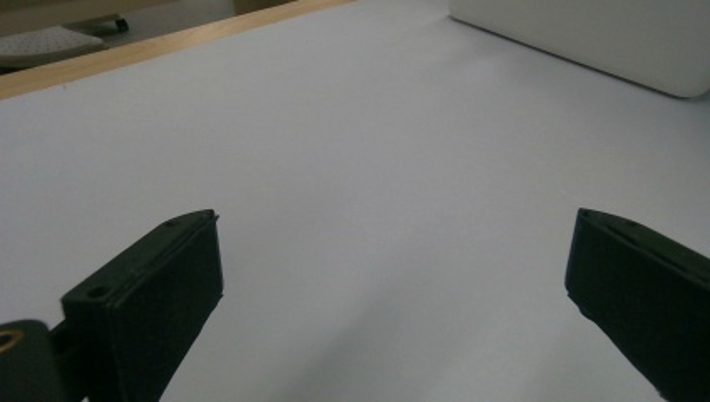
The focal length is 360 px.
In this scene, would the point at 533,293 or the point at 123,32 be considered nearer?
the point at 533,293

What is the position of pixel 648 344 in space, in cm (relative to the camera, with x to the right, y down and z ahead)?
(5.8, 2.8, 7.0)

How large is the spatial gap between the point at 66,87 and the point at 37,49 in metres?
1.531

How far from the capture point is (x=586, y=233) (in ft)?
0.272

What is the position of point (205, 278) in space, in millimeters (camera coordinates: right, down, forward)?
(-34, 18, 82)

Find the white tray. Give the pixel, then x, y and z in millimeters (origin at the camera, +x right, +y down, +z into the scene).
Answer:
(601, 42), at (227, -144, 328)

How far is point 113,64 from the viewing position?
0.353m

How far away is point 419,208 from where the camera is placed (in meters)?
0.211

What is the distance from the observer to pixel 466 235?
198mm

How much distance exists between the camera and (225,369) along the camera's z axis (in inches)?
5.68

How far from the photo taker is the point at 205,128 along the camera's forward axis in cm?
25.7

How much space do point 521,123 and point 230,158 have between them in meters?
0.217

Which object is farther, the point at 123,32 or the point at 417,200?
the point at 123,32

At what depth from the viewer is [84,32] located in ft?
4.970

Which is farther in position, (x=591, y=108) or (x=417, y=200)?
(x=591, y=108)

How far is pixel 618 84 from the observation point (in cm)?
33.0

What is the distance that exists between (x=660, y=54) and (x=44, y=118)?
19.15 inches

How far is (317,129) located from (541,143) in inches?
6.41
